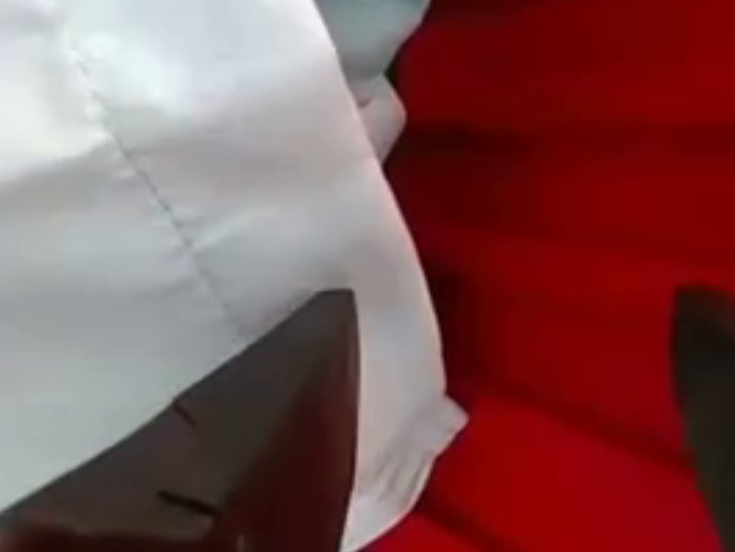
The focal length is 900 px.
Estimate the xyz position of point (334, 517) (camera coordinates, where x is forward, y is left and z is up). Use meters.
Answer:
(0.095, 0.003, -0.024)

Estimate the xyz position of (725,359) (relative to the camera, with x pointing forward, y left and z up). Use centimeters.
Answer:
(8.8, -3.6, -0.8)

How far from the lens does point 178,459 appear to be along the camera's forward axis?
6.8 centimetres

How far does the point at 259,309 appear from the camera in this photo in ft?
0.426

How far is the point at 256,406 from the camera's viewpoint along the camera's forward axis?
0.248 ft

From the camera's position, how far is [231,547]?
62mm

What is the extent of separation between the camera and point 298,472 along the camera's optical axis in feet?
0.257

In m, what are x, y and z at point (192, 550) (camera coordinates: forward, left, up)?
(0.056, 0.010, -0.016)

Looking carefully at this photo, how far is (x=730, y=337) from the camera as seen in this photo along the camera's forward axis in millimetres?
88

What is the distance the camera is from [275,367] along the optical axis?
8.3 centimetres

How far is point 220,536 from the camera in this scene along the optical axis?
60 mm

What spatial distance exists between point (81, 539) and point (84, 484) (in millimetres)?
25

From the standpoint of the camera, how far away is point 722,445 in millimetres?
91
